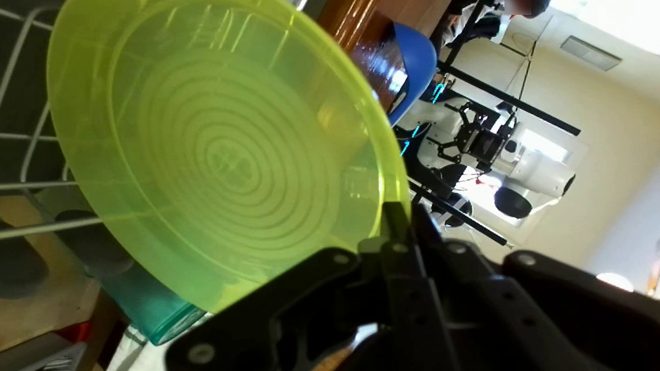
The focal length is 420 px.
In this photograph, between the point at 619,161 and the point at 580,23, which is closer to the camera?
the point at 580,23

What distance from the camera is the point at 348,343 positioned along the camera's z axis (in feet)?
0.399

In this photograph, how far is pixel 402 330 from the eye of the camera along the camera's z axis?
0.085 meters

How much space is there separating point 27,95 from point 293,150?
0.612 feet

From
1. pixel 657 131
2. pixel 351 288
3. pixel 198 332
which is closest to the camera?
pixel 198 332

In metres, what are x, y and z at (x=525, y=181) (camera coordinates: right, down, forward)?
(0.475, -0.010, 1.023)

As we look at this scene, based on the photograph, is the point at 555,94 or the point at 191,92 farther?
the point at 555,94

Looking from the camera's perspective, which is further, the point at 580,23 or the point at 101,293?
the point at 580,23

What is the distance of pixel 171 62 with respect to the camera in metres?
0.183

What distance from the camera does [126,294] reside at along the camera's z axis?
1.042 feet

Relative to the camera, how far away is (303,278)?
11.1 centimetres

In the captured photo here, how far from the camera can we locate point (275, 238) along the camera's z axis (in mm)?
218

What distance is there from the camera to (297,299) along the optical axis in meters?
0.101

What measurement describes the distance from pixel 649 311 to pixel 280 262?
0.531 feet

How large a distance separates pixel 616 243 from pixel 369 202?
13.719ft

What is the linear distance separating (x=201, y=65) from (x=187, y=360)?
0.134 metres

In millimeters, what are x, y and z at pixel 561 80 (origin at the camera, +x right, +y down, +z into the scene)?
(2064, -938, 3757)

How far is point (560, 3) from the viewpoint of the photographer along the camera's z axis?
3.044 metres

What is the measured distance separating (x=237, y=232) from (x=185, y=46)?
0.099 m

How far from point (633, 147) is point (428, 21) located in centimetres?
396.5

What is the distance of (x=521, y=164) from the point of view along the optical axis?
1.013 meters

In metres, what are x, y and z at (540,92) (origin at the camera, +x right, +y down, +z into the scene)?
(1.912, -0.850, 3.838)

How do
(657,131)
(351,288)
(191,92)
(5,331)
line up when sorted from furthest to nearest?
(657,131)
(5,331)
(191,92)
(351,288)
